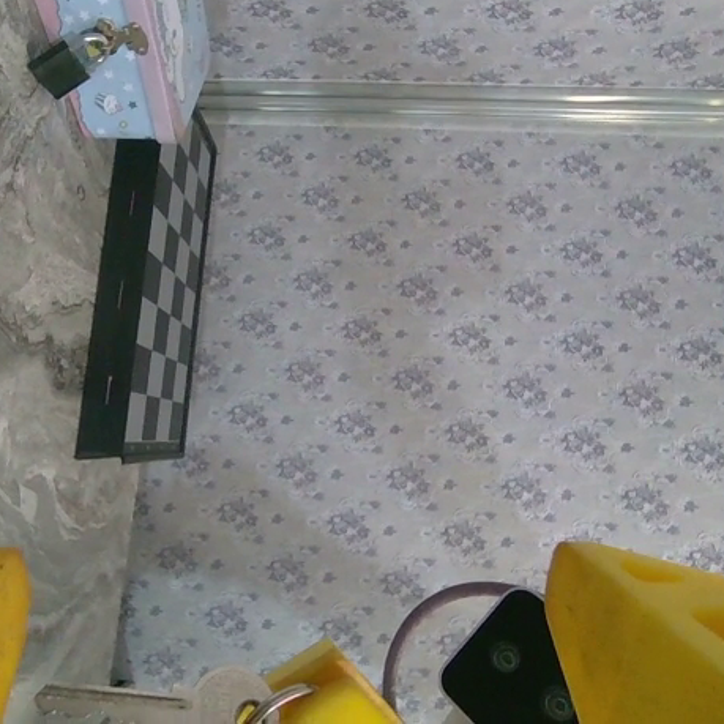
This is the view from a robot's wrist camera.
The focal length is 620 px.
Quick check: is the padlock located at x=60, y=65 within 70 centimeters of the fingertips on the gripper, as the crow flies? Yep.
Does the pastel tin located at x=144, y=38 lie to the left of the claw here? Yep.
